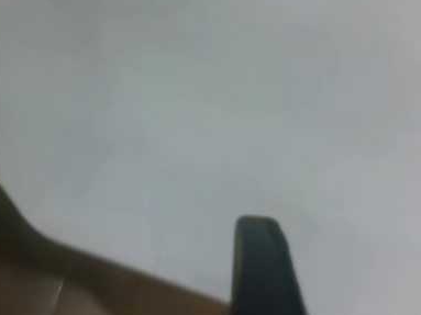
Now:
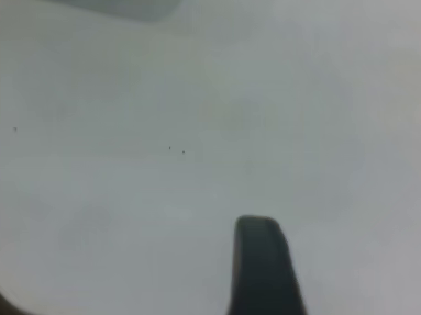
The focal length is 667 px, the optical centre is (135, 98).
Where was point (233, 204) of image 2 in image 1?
[263, 138]
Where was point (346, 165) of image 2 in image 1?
[386, 102]
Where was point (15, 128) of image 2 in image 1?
[41, 49]
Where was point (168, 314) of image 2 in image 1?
[190, 244]
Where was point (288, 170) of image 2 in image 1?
[324, 105]
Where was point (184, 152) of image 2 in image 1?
[215, 81]
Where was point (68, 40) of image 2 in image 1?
out of view
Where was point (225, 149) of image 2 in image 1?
[259, 80]
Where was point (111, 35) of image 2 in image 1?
out of view
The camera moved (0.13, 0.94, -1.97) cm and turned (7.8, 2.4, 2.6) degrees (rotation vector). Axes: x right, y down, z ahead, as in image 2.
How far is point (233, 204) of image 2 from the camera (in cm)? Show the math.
Same point in image 1: (263, 138)
Lens distortion: small
Without the rotation = (263, 138) rotated by (-7.8, -2.4, -2.6) degrees = (240, 224)
Shift in y = 224 - 204 = 20 px
Pixels from centre = 224 - 98 = 126 px
Depth = (focal length × move down - pixels from centre × move ahead) / shift = (667 × 0.94 - 126 × (-1.97)) / 20 = (626.98 - (-248.22)) / 20 = 875.2 / 20 = 43.8 cm
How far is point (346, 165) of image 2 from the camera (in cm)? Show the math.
Same point in image 1: (386, 102)
Lens distortion: small
Without the rotation = (386, 102) rotated by (-7.8, -2.4, -2.6) degrees = (359, 182)
Shift in y = 182 - 165 = 17 px
Pixels from centre = 182 - 98 = 84 px
Depth = (focal length × move down - pixels from centre × move ahead) / shift = (667 × 0.94 - 84 × (-1.97)) / 17 = (626.98 - (-165.48)) / 17 = 792.46 / 17 = 46.6 cm
